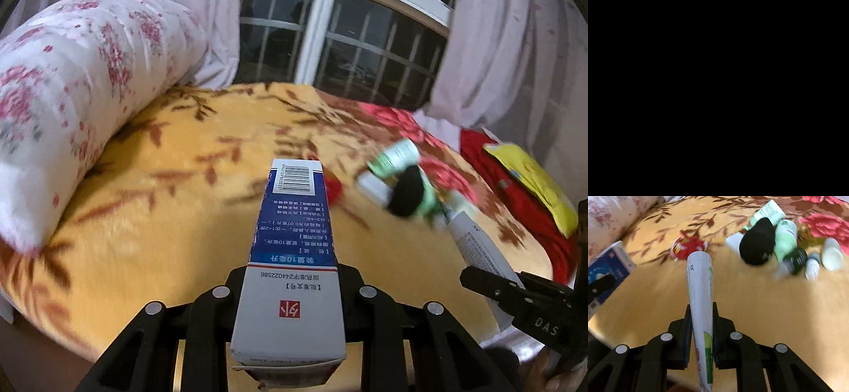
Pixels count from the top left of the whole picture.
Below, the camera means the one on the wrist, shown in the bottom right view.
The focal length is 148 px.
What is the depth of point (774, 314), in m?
0.145
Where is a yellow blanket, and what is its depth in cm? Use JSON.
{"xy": [772, 310], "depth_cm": 15.0}
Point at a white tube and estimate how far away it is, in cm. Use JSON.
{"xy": [701, 289], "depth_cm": 10.6}
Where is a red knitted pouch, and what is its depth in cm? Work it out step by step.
Pixel: (687, 248)
Edge pixels: (682, 260), (695, 236)
Apparent span = √((695 - 682)² + (260 - 236)²) = 27 px
Real span ≈ 5.4 cm
Distance = focal length · real span / apparent span = 148 · 5.4 / 27 = 29.6 cm
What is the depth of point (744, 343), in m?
0.071
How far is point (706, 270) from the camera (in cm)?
11.6
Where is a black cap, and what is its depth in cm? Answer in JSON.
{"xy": [758, 245], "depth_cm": 21.0}
